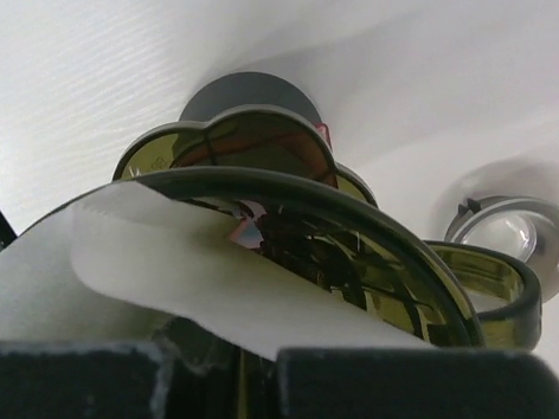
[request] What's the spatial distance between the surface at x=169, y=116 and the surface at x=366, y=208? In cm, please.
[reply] 21.9
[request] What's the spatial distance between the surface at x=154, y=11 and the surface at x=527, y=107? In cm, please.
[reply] 22.3
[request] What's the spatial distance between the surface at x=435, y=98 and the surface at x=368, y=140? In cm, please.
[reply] 4.4
